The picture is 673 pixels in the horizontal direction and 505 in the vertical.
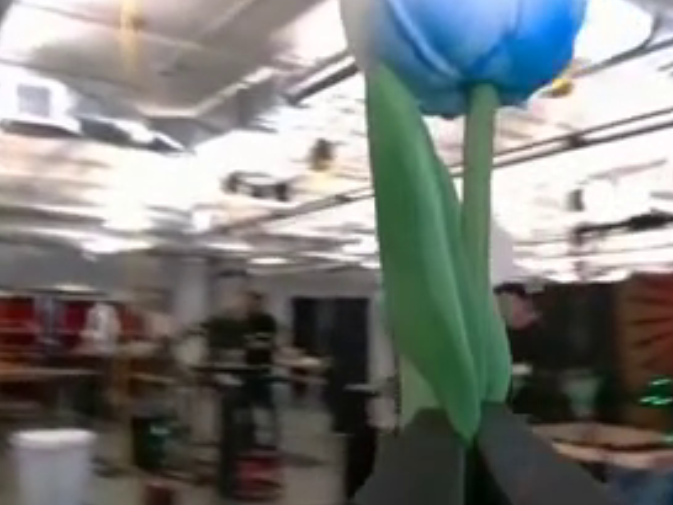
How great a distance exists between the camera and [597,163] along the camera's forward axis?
16.277 ft

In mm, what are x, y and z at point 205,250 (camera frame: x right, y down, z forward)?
(-878, -7, 5480)

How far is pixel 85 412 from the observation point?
16.947ft

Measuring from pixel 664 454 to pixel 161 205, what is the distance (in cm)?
365.5

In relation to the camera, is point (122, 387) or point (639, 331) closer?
point (639, 331)

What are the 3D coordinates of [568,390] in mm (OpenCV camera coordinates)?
(1030, 612, 3452)

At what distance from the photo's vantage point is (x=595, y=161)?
4.95 m

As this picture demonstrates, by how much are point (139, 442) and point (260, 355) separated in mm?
966

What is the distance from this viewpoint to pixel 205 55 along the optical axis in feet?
15.94

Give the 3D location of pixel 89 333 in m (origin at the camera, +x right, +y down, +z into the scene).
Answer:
(-1.603, 0.539, 5.249)

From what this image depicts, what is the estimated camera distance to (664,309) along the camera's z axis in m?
3.71

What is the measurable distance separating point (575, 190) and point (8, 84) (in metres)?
3.51

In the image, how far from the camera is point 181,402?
5272 millimetres

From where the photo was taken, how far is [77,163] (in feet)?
17.59

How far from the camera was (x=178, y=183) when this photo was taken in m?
5.49

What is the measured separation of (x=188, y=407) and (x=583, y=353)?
8.916 ft

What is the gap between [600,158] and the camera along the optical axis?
494.7 centimetres

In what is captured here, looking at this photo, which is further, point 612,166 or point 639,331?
point 612,166

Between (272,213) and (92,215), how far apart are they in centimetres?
118.6

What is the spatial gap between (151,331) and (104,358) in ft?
1.14
